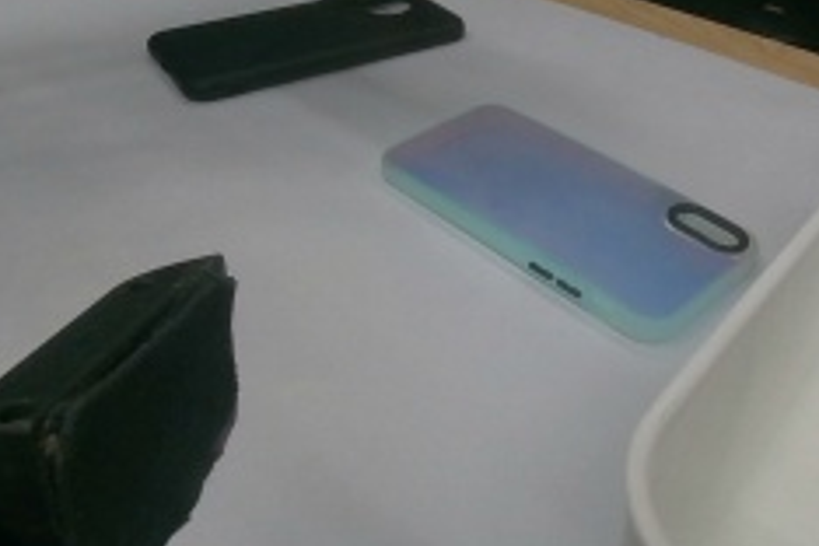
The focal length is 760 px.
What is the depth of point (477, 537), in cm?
19.4
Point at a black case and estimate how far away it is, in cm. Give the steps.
Position in the image: (302, 36)
Endpoints: (167, 70), (447, 7)
Apparent size = sqrt((447 - 167)**2 + (70 - 7)**2) = 287 px
Physical size ~ 16.3 cm
Depth = focal length * physical size / apparent size = 760 * 16.3 / 287 = 43.2 cm
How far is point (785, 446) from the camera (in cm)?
21.7
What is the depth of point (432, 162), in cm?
32.7
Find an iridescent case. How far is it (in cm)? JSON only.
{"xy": [575, 218], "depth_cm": 29.3}
